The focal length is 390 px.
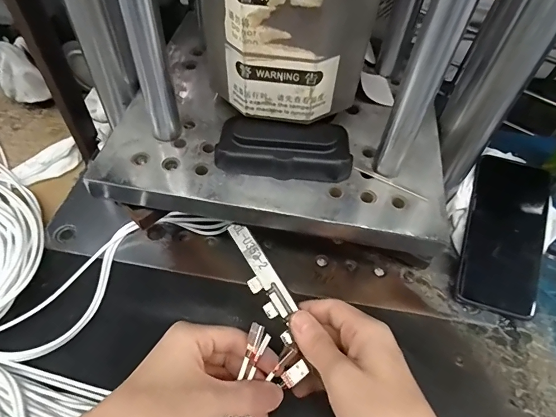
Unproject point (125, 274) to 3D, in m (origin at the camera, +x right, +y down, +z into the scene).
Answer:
(-0.152, 0.065, 0.385)

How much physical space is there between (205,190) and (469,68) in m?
0.238

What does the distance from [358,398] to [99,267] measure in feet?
0.898

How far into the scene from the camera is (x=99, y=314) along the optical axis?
1.170 ft

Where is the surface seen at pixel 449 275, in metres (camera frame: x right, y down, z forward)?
(0.179, 0.069, 0.403)

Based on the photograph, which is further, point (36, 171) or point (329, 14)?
point (36, 171)

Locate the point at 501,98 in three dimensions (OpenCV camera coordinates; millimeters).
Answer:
(185, -91, 319)

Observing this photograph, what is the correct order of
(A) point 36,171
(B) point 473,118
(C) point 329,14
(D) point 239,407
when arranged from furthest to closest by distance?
(A) point 36,171 → (B) point 473,118 → (D) point 239,407 → (C) point 329,14

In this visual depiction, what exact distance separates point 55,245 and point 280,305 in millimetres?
259

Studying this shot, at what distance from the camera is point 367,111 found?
36.9cm

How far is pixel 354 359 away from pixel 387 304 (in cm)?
12.6

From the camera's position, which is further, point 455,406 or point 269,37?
point 455,406

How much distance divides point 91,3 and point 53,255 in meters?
0.243

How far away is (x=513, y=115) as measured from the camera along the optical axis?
621 mm

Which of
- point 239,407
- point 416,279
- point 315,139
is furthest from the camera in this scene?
point 416,279

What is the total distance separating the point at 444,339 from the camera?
0.366 metres

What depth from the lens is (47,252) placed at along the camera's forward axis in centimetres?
39.2

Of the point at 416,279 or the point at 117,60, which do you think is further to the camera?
the point at 416,279

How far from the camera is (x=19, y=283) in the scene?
0.342 meters

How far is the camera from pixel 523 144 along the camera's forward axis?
0.545 meters

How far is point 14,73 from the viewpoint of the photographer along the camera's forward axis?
506mm

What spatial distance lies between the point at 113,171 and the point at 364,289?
0.259 metres

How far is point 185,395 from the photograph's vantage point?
0.804 feet
